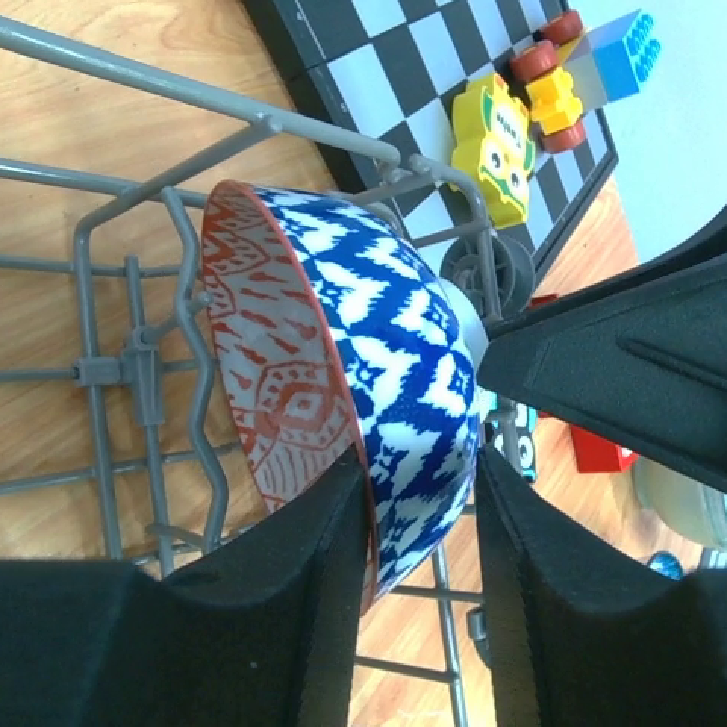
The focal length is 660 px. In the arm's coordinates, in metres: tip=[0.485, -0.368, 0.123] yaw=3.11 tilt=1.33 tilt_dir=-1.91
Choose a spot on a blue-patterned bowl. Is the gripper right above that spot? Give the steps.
Blue-patterned bowl: at (344, 359)
Going straight down, the gripper lands at: (176, 482)
Error right in the picture ≈ -0.033 m (as if seen from straight overhead; perspective puts the point's pixel right of the landing spot)
Error up in the picture ≈ 0.011 m
Picture right, in the arm's axes = (cos(yaw), sin(yaw)) = (cos(3.11), sin(3.11)) = (-1.000, 0.032)
Picture up, in the arm's axes = (-sin(yaw), cos(yaw)) = (-0.032, -1.000)
Move = error right · picture right + error up · picture up = -0.033 · (-1.000, 0.032) + 0.011 · (-0.032, -1.000) = (0.033, -0.012) m
Target = tip + move = (0.485, -0.368) + (0.033, -0.012) = (0.518, -0.380) m
Distance to move = √(0.033² + (-0.012)²) = 0.035 m
Lined up (within 0.02 m)? 0.035 ≥ 0.02, so no
